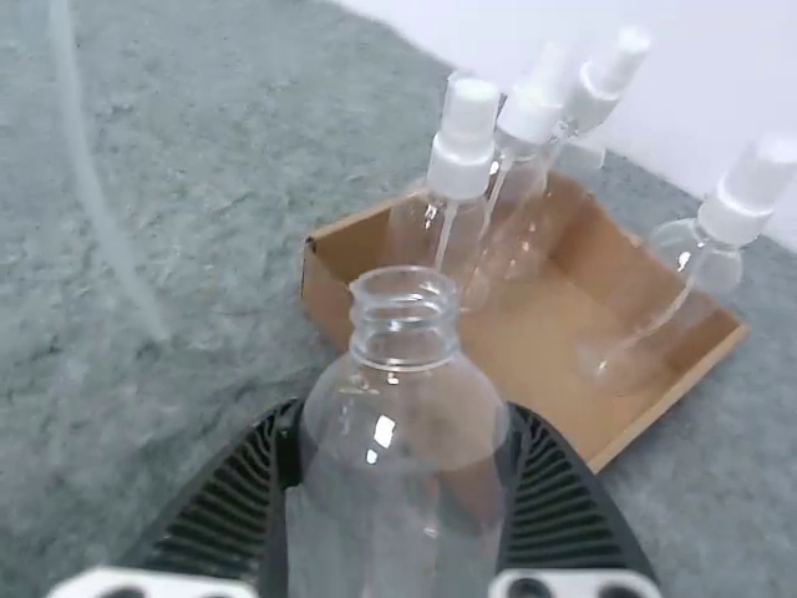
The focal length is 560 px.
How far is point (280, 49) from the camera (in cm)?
39.8
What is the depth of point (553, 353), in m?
0.280
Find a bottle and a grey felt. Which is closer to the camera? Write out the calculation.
Bottle: at (405, 424), depth ≈ 11.3 cm
Grey felt: at (253, 121), depth ≈ 34.8 cm
Comparison: 11.3 < 34.8
Closer: bottle
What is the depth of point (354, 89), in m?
0.386
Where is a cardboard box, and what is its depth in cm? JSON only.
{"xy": [518, 339], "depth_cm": 28.1}
